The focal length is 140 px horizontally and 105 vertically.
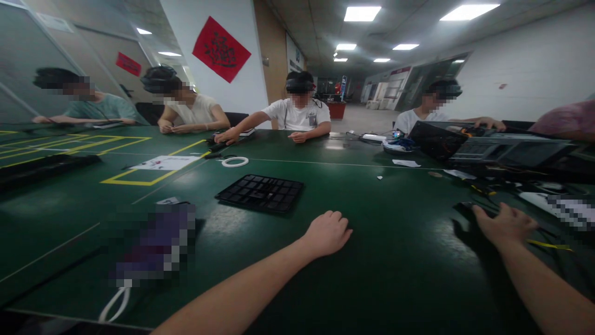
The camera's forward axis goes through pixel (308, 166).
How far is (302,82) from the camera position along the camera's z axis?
3.011 ft

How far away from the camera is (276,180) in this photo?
0.53 m

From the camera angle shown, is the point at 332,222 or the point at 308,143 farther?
the point at 308,143

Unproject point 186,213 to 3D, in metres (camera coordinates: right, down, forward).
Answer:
(-0.298, 0.152, 0.354)

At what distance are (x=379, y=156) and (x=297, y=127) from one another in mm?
738

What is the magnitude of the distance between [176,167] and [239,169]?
0.930 feet

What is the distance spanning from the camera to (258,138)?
1.05 meters

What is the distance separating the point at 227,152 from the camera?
77.3 cm

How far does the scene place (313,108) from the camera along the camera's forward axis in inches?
46.28

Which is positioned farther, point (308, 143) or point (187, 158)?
point (308, 143)

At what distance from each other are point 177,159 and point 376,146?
1114 millimetres

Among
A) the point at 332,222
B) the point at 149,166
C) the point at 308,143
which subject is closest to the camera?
the point at 332,222

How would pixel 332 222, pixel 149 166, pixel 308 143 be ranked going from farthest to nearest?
pixel 308 143, pixel 149 166, pixel 332 222

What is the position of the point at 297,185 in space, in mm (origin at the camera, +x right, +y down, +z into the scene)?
(-36, 86, 497)

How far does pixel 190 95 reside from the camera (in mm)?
1028

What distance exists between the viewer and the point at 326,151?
2.737ft

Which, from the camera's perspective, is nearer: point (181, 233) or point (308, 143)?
point (181, 233)

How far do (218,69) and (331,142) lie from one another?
309.8 cm

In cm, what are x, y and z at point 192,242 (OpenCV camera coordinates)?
(-29.0, 25.2, 36.3)

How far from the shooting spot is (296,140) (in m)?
0.87

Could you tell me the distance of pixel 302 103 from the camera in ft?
3.81

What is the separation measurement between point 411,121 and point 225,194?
170.3 cm

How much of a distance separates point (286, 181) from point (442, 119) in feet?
5.49
